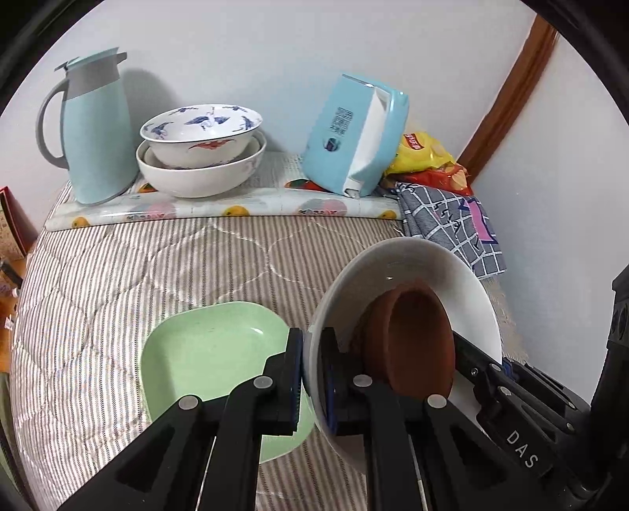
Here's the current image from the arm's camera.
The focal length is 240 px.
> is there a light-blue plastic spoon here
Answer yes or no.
No
> Is the camera more than 10 centimeters away from the pale green square plate? Answer yes or no. Don't guess: give 'N/A' if it isn't shown.
Yes
